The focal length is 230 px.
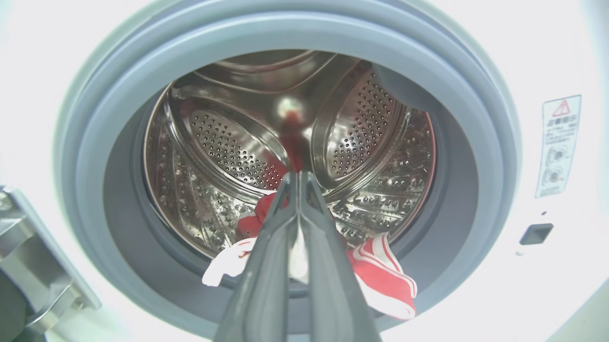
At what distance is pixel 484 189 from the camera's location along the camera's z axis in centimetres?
16.3

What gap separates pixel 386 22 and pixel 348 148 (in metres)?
0.476

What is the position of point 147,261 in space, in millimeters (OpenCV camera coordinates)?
(-151, 93, 222)

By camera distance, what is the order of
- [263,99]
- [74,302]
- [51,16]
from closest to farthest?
1. [51,16]
2. [74,302]
3. [263,99]

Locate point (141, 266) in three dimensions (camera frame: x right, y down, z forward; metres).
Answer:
(-0.149, 0.094, 0.209)

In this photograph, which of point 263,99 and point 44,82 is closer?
point 44,82

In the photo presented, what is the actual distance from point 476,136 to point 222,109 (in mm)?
486

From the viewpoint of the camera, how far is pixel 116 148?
0.155 metres

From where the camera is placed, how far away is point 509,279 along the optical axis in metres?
0.216

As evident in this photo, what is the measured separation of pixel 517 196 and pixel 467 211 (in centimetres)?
3.6

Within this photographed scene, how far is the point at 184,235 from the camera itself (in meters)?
0.300

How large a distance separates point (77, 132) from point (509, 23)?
24.7 cm

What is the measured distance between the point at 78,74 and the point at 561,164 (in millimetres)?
311

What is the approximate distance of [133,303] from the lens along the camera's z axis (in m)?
0.218

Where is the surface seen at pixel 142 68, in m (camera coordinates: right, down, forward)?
(-0.083, -0.050, 0.119)

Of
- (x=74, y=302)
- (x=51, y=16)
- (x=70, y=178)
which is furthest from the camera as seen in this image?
(x=74, y=302)

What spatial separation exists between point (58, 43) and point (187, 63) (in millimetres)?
67

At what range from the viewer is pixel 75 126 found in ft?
0.437

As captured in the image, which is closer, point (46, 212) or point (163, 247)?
point (46, 212)

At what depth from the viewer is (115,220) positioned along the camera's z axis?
18.4 centimetres

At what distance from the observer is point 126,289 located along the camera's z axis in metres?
0.206

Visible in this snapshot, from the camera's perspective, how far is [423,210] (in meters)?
0.257

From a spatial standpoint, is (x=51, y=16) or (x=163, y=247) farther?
(x=163, y=247)
